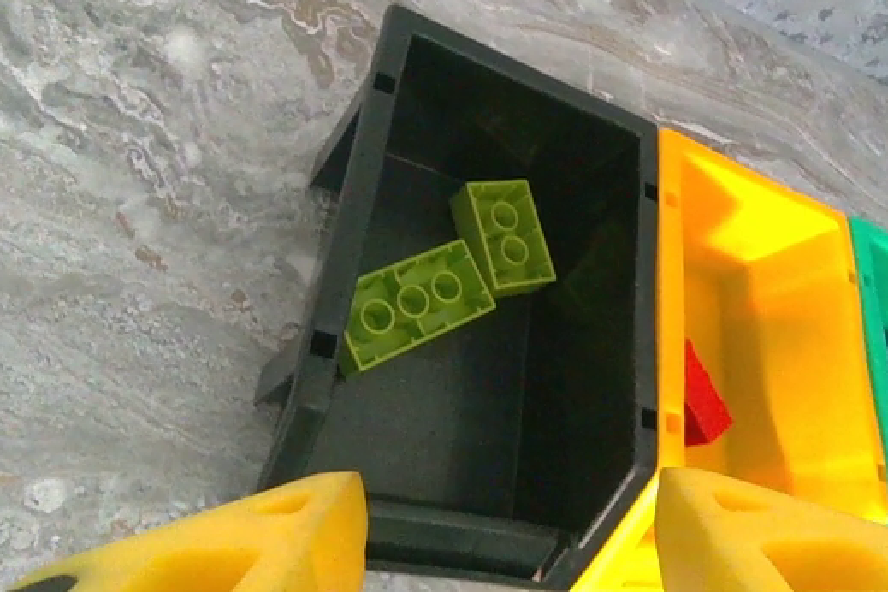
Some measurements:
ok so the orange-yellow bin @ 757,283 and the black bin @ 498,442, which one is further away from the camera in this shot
The orange-yellow bin is further.
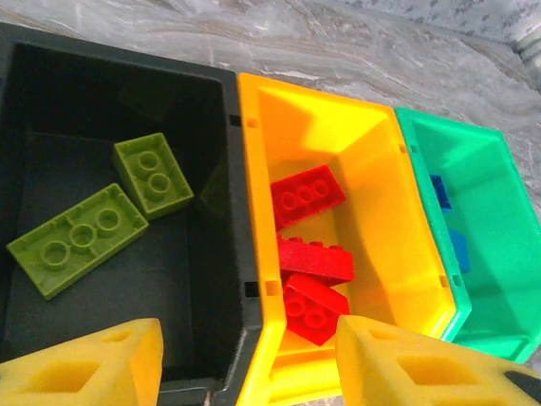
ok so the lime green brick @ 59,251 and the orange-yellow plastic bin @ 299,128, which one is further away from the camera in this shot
The orange-yellow plastic bin is further.
